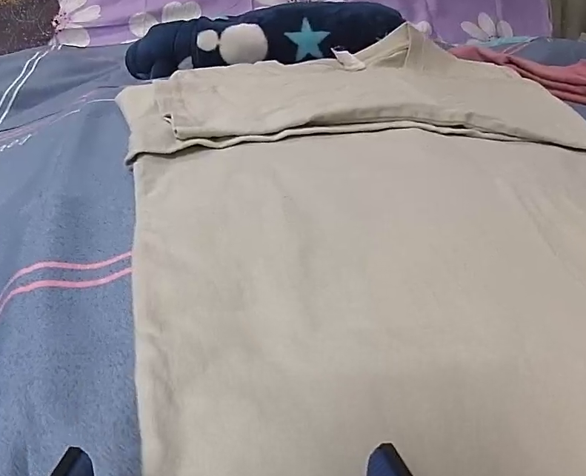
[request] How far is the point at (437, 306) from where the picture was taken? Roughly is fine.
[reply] 18cm
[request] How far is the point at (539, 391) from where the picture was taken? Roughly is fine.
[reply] 15cm
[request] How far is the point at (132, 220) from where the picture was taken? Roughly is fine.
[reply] 23cm
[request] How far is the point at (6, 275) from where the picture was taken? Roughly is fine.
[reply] 21cm
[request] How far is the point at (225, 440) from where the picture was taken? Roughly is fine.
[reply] 13cm
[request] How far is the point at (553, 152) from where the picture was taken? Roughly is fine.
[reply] 34cm
